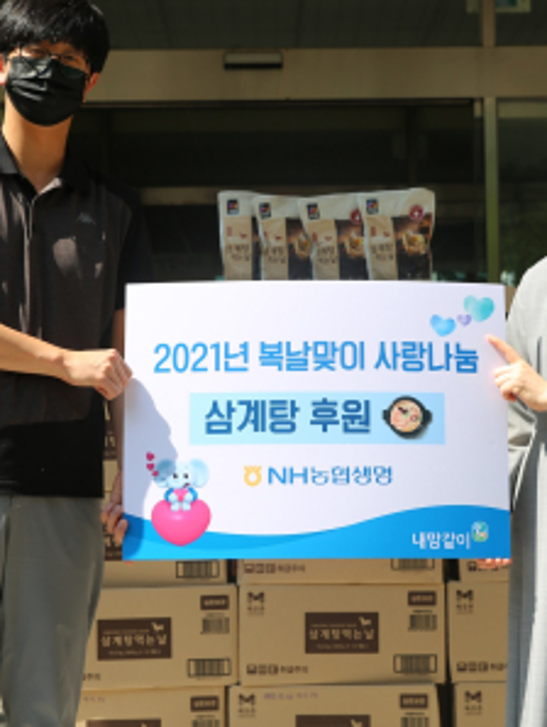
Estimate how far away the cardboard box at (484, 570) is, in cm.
319.3
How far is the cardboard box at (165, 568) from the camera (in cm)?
324.8
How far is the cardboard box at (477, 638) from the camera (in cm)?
317.6
